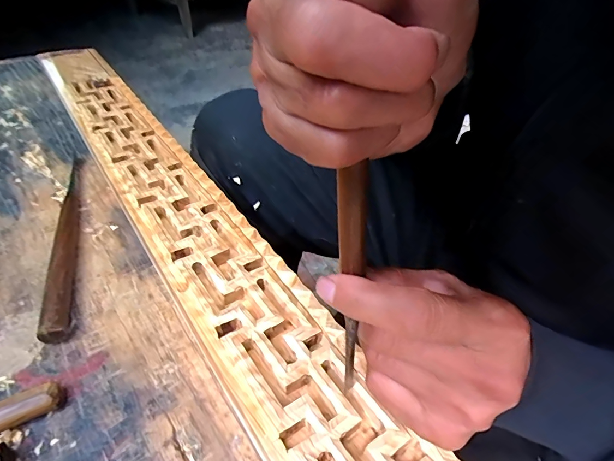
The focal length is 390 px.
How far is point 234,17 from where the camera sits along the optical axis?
101.48 inches

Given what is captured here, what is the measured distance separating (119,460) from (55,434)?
0.151 ft

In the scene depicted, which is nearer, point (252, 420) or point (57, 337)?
point (252, 420)

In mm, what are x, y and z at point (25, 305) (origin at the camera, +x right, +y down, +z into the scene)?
(-218, 58, 303)

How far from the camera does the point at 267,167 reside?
383 mm

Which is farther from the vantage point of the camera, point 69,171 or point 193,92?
point 193,92

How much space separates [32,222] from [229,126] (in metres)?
0.21

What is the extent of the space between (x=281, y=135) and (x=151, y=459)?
0.652 ft

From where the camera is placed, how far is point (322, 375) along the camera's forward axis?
0.24 m

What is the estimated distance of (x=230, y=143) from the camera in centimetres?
36.9

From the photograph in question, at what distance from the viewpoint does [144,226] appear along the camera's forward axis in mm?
332

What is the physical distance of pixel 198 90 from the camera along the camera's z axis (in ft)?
6.10

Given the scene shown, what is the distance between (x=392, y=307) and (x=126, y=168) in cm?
32.4

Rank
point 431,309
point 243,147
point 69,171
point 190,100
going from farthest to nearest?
point 190,100 > point 69,171 > point 243,147 > point 431,309

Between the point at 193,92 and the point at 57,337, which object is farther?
the point at 193,92

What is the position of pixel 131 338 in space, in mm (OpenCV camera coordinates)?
(-127, 78, 282)

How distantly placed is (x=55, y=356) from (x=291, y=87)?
25.4 centimetres

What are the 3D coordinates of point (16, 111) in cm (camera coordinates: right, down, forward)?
(-39.8, -16.2, 53.4)

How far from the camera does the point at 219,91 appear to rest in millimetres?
1864

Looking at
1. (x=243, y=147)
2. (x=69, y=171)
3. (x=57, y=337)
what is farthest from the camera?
(x=69, y=171)

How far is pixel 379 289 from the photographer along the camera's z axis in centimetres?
17.4

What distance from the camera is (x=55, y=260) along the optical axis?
0.31 m

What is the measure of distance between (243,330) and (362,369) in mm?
80
